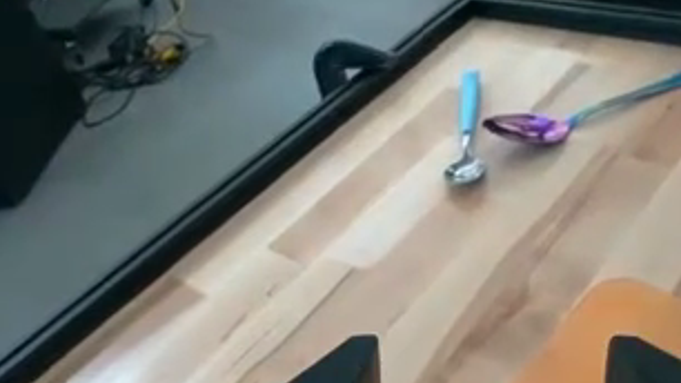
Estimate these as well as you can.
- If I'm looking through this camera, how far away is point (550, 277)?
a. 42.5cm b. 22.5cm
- a.
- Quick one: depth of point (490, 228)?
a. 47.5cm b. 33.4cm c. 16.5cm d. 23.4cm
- a.
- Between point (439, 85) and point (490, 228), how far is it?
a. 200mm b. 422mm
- a.
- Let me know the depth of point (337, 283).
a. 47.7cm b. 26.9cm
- a.
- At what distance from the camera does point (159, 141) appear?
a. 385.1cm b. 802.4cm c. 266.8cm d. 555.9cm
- c.
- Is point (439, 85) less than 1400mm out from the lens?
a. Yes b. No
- a.
